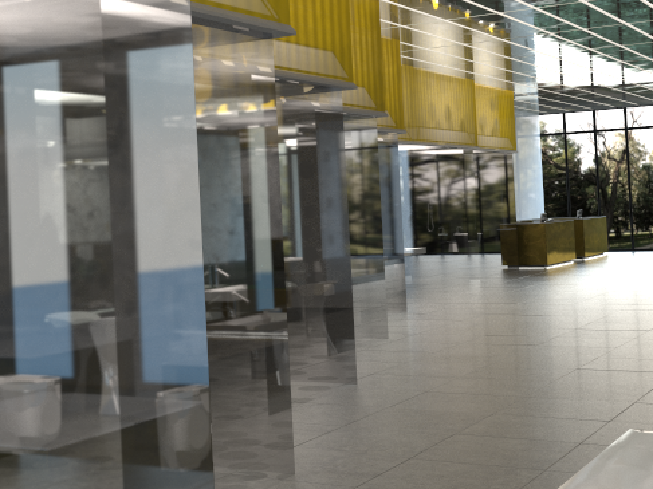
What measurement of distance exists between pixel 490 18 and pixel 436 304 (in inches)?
276

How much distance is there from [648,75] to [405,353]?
2119 centimetres

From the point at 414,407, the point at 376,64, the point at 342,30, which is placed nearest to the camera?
the point at 414,407

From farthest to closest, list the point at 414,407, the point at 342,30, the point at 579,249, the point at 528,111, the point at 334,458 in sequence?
1. the point at 528,111
2. the point at 579,249
3. the point at 342,30
4. the point at 414,407
5. the point at 334,458

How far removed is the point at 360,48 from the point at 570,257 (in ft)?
80.8

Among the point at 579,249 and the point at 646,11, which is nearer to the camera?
the point at 646,11

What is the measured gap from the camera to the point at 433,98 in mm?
31658

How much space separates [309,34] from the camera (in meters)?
14.1

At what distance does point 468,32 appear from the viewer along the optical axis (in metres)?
24.9

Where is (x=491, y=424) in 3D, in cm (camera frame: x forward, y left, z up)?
(1239, -164, -184)

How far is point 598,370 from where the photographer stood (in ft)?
52.7

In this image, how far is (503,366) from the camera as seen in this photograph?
16623 mm

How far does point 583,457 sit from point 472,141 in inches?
955

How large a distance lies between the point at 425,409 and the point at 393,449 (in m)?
2.21

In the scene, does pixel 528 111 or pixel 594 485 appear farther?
pixel 528 111

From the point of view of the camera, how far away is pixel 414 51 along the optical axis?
2739cm

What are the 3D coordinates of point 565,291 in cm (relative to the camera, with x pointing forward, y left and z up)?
(2962, -573, -111)

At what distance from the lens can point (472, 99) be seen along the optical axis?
3458 centimetres

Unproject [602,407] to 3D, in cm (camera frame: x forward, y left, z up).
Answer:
(1324, -293, -176)

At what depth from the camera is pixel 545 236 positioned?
39.7m

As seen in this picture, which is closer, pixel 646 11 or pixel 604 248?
pixel 646 11

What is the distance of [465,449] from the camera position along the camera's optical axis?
11.2 m

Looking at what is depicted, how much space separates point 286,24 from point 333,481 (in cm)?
395
